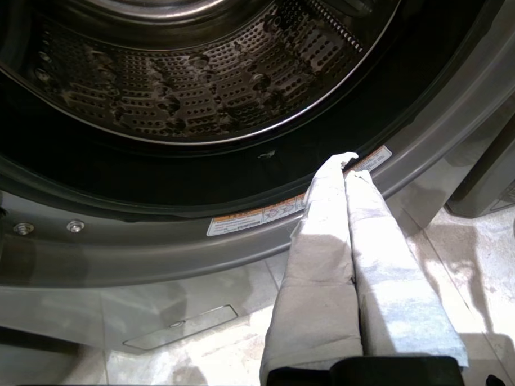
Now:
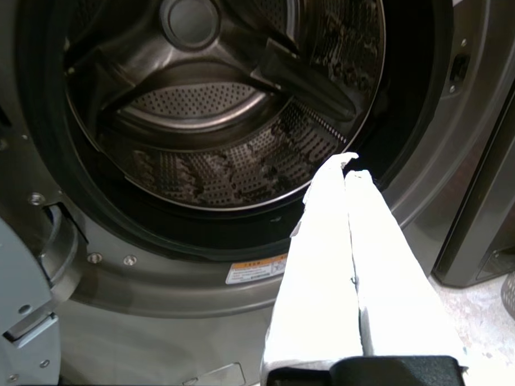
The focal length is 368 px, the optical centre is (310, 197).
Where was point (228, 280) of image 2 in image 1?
[210, 232]
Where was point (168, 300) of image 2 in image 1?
[135, 264]
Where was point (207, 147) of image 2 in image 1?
[184, 45]
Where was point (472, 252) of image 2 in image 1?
[493, 184]
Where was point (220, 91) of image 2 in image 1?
out of view
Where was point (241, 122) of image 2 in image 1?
[226, 12]
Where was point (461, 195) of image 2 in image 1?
[500, 128]
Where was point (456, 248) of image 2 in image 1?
[475, 179]
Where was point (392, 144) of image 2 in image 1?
[426, 64]
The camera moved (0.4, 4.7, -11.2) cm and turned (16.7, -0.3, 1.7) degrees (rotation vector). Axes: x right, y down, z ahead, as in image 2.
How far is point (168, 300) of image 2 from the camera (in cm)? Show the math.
Same point in image 1: (135, 264)
Lens distortion: small
With the camera's turn undone = (135, 264) rotated by (-16.7, 0.3, -1.7) degrees = (123, 390)
Disparity in y = 390 - 300 = 90 px
Pixels from centre = 390 - 197 = 193 px
Depth = (focal length · move down - pixels from centre · move ahead) / disparity = (368 · 4.7 - 193 · (-11.2)) / 90 = (1729.6 - (-2161.6)) / 90 = 3891.2 / 90 = 43.2 cm
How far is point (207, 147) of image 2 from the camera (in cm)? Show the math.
Same point in image 1: (184, 45)
Lens distortion: small
With the camera's turn undone = (184, 45) rotated by (-16.7, 0.3, -1.7) degrees = (192, 164)
Disparity in y = 164 - 147 = 17 px
Pixels from centre = 164 - 197 = -33 px
Depth = (focal length · move down - pixels from centre · move ahead) / disparity = (368 · 4.7 - (-33) · (-11.2)) / 17 = (1729.6 - 369.6) / 17 = 1360 / 17 = 80.0 cm
